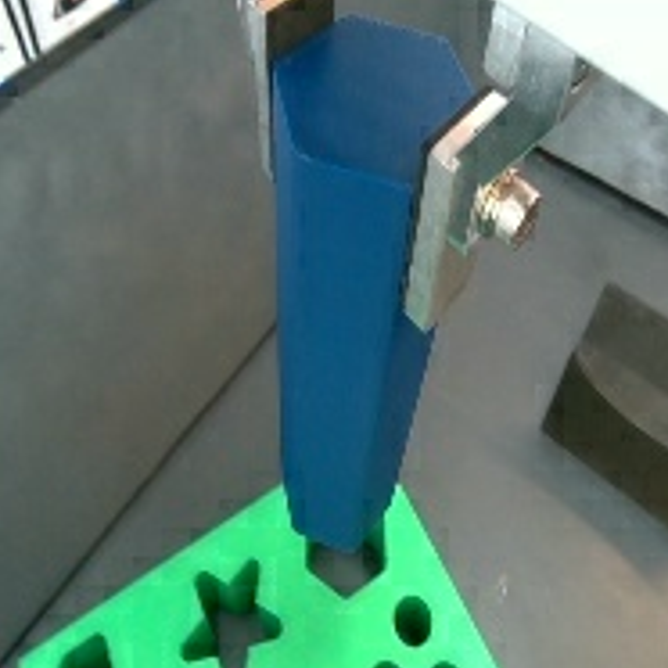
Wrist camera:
Seen from the camera, which is farther off, pixel (x=472, y=296) or pixel (x=425, y=296)? Tell me briefly. The farther one is pixel (x=472, y=296).
Seen from the camera, which is farther off, pixel (x=479, y=404) or pixel (x=569, y=224)? Tell me briefly. Pixel (x=569, y=224).
How much farther off is pixel (x=246, y=325) than pixel (x=253, y=662)? (in inches) Tell me briefly. Pixel (x=246, y=325) sits 5.9 inches further back.
